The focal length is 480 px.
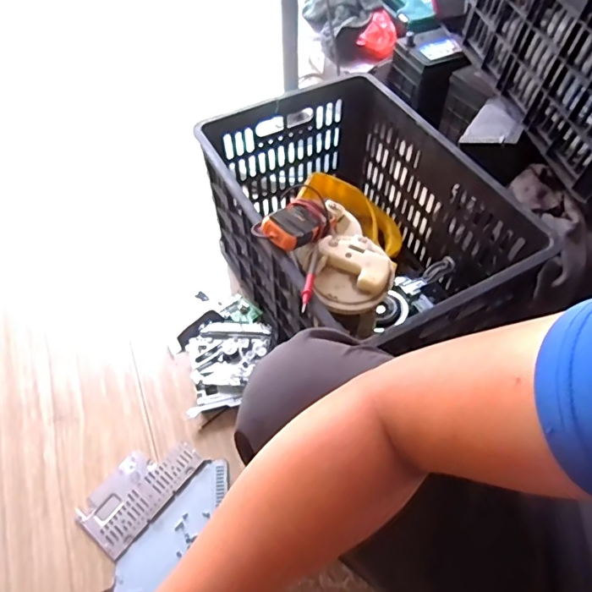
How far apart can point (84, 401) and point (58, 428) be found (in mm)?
57

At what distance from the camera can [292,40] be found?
3.236 ft

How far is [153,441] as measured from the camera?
2.531 ft

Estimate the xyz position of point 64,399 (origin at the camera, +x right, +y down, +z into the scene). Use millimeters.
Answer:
(-398, 178, 830)

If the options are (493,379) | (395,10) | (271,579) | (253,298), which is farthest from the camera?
(395,10)

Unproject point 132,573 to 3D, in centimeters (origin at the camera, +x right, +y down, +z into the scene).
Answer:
(-22.6, 38.4, 66.7)

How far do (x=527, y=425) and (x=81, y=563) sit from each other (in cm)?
67.9

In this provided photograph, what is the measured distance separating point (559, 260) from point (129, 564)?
0.79 metres

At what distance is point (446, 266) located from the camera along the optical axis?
85.3cm

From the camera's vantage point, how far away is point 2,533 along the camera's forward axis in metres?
0.70

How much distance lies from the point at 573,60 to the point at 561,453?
0.74 meters

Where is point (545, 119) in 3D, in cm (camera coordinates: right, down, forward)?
(43.3, -30.6, 83.6)

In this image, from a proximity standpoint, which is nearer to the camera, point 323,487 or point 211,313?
point 323,487

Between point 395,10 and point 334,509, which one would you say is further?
point 395,10

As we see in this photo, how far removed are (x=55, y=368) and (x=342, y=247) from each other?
1.916 feet

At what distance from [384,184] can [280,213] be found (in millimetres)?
403

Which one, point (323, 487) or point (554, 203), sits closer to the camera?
point (323, 487)

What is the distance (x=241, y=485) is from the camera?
1.108 ft

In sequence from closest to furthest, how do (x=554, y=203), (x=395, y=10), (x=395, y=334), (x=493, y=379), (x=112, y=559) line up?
(x=493, y=379) < (x=395, y=334) < (x=112, y=559) < (x=554, y=203) < (x=395, y=10)

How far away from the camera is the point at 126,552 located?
26.95 inches

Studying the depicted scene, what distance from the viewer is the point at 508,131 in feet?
2.78

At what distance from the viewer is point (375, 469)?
12.44 inches

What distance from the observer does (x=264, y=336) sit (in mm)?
831
